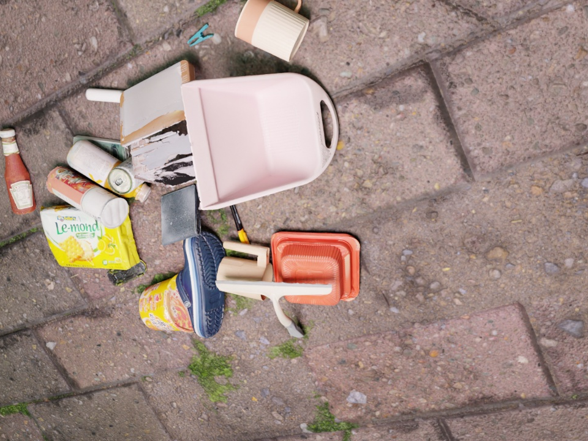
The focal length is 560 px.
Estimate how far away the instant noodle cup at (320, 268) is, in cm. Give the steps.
Edge pixels: (272, 267), (359, 267)
True span ≈ 18.2 cm
Apparent span = 359 - 272 = 87 px
Distance from the camera = focal length · true span / apparent span = 560 · 18.2 / 87 = 117.1 cm
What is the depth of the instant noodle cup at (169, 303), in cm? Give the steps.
Edge pixels: (174, 275), (192, 332)
True span ≈ 14.0 cm
Apparent span = √((192 - 174)² + (332 - 275)²) = 60 px
Distance from the camera = focal length · true span / apparent span = 560 · 14.0 / 60 = 130.7 cm
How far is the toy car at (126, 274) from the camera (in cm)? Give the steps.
Edge pixels: (109, 278), (146, 267)
True span ≈ 9.6 cm
Apparent span = √((146 - 109)² + (278 - 267)²) = 39 px
Distance from the camera = focal length · true span / apparent span = 560 · 9.6 / 39 = 137.8 cm
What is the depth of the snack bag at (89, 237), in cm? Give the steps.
Edge pixels: (44, 234), (134, 239)
True span ≈ 21.5 cm
Apparent span = √((134 - 44)² + (239 - 234)²) = 90 px
Distance from the camera = focal length · true span / apparent span = 560 · 21.5 / 90 = 133.8 cm
